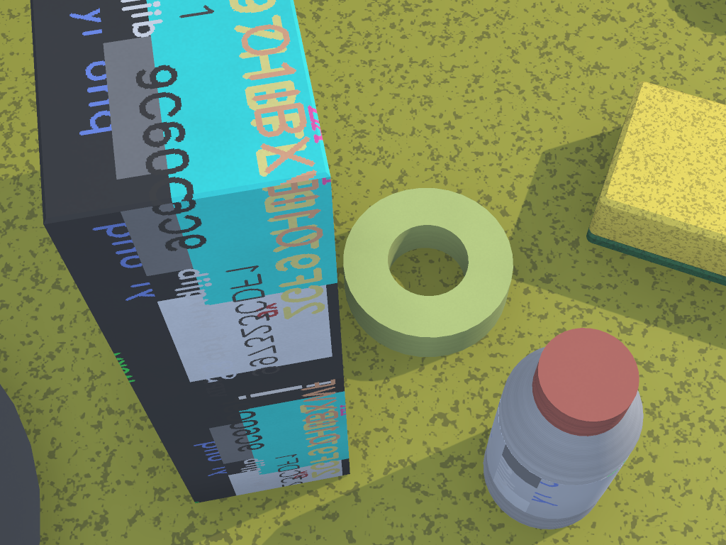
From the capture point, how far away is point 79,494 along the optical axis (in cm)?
39.6

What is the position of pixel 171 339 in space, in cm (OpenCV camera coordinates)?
(-4.9, 1.7, 26.9)

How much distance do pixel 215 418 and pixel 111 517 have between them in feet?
0.317

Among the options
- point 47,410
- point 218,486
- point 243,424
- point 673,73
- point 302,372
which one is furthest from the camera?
point 673,73

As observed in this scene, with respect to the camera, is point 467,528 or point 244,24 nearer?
point 244,24

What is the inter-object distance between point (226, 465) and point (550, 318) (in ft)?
0.481

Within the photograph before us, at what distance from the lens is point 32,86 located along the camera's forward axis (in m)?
0.485

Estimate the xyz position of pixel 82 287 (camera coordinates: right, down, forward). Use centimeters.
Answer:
(-6.3, 0.3, 23.8)

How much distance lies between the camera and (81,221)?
0.703 feet

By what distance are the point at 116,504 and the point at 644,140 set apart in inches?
9.85

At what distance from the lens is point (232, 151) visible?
0.719ft

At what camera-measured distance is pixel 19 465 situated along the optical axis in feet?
1.261

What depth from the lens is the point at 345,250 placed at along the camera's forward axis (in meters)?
0.422

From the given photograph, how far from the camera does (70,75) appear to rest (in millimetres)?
229

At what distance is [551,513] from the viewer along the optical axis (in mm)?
369

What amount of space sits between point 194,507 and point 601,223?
0.195 m

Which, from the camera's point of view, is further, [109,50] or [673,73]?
[673,73]

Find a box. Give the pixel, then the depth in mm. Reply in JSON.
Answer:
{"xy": [200, 226], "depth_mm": 224}
